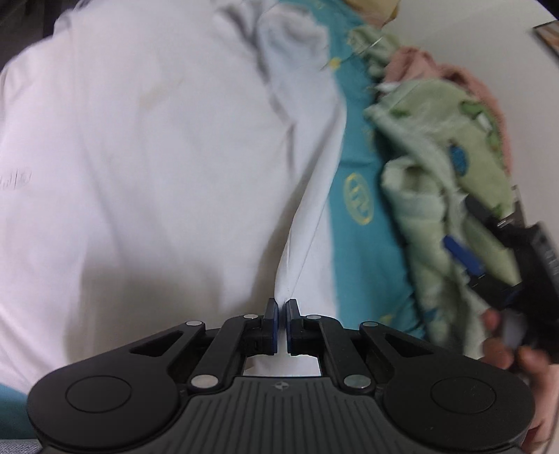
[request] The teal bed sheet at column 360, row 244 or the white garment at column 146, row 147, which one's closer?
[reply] white garment
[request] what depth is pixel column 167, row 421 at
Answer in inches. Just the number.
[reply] 1.7
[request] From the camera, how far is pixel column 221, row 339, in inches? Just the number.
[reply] 3.2
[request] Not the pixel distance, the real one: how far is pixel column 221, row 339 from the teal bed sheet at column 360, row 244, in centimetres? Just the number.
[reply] 29.6
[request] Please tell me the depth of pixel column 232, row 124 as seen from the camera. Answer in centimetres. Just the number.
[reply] 22.8
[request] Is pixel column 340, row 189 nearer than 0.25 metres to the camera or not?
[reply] no
